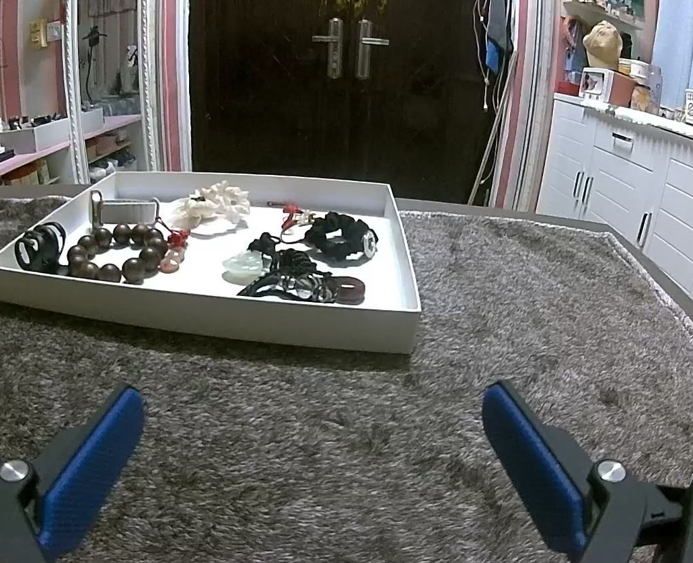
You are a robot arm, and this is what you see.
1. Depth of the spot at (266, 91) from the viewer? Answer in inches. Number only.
66.4
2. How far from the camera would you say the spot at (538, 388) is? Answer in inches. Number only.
9.2
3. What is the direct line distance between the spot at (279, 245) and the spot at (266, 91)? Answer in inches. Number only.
61.8
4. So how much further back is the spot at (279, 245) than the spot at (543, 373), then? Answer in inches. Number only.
5.0
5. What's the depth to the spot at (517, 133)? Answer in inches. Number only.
63.5
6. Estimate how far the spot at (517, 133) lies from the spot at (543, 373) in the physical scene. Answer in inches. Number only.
65.0
